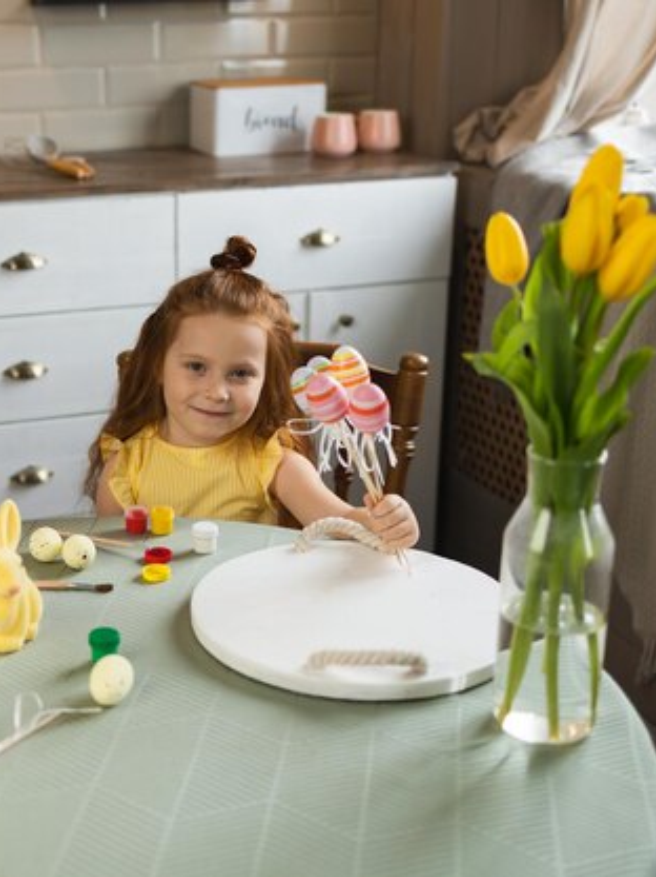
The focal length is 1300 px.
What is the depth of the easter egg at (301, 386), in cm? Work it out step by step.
Edges: (307, 366), (298, 410)
Real size ≈ 5.0 cm
Size in the image = √((307 − 298)² + (410 − 366)²) = 45 px
Depth = focal length × real size / size in the image = 1300 × 5.0 / 45 = 144.4 cm
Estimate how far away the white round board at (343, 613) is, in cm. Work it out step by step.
Edges: (189, 608), (497, 633)
Real size ≈ 30.6 cm
Size in the image = √((497 − 189)² + (633 − 608)²) = 309 px
Depth = focal length × real size / size in the image = 1300 × 30.6 / 309 = 128.7 cm
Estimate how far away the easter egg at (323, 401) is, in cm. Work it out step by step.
Edges: (326, 373), (326, 422)
Real size ≈ 5.1 cm
Size in the image = 422 − 373 = 49 px
Depth = focal length × real size / size in the image = 1300 × 5.1 / 49 = 135.3 cm
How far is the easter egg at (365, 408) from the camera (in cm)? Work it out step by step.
Edges: (368, 382), (368, 433)
Real size ≈ 5.3 cm
Size in the image = 433 − 382 = 51 px
Depth = focal length × real size / size in the image = 1300 × 5.3 / 51 = 135.1 cm
